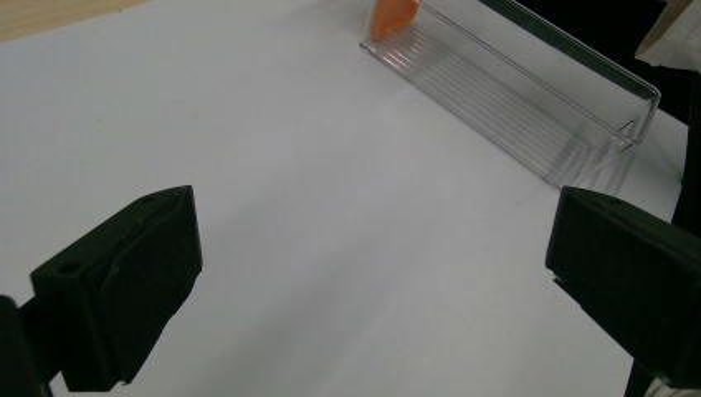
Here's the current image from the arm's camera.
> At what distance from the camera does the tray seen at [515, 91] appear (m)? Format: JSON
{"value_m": 0.391}
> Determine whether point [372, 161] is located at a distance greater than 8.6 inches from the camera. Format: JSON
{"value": true}
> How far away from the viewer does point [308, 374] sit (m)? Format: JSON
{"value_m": 0.197}
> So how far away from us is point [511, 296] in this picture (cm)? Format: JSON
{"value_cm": 25.4}
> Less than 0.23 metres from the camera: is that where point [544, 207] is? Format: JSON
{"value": false}
